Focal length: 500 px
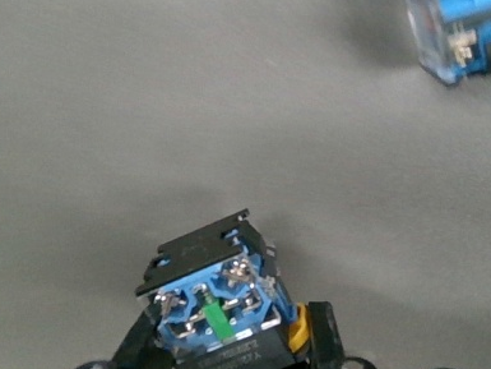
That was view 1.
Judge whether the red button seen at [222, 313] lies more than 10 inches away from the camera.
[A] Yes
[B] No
[B]
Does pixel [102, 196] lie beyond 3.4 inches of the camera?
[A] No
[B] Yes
[B]
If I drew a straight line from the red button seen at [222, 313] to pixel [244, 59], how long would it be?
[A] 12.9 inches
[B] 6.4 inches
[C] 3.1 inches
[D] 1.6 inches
[C]
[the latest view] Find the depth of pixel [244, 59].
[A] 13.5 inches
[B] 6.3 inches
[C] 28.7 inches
[B]
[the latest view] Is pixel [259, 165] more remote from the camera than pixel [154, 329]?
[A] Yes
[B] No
[A]
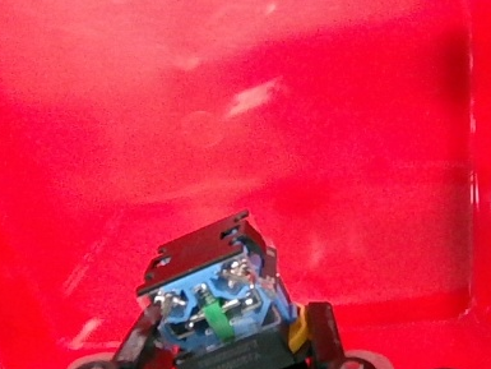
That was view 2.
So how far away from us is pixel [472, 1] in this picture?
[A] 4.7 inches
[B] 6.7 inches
[B]
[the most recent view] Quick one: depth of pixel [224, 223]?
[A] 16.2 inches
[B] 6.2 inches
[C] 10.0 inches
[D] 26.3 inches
[B]
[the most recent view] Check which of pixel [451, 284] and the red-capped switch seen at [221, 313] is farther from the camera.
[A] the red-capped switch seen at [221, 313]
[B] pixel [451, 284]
[B]
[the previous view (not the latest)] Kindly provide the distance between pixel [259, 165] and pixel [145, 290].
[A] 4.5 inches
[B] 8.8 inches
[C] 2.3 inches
[C]
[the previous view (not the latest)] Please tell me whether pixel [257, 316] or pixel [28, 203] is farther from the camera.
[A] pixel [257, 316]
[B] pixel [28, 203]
[B]
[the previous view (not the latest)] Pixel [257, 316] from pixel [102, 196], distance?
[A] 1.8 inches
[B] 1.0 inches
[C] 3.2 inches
[C]
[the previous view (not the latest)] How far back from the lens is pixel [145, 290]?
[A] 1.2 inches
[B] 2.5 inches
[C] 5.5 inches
[C]
